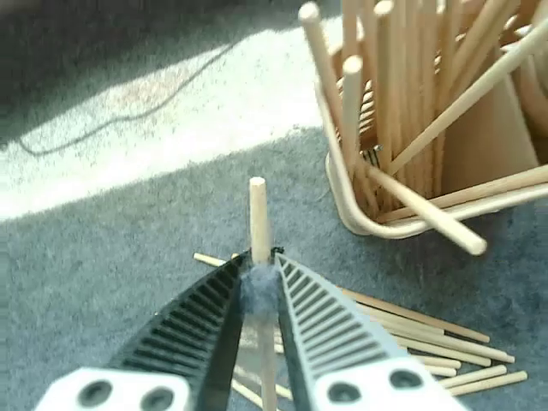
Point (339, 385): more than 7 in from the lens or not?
No
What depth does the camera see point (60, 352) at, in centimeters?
Somewhere near 32.4 cm.
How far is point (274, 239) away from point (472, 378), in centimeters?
~16.9 cm
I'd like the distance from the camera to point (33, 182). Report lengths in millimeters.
Somewhere near 345 mm.
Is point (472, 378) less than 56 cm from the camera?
Yes
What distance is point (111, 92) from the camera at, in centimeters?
The camera is 33.9 cm from point (111, 92).
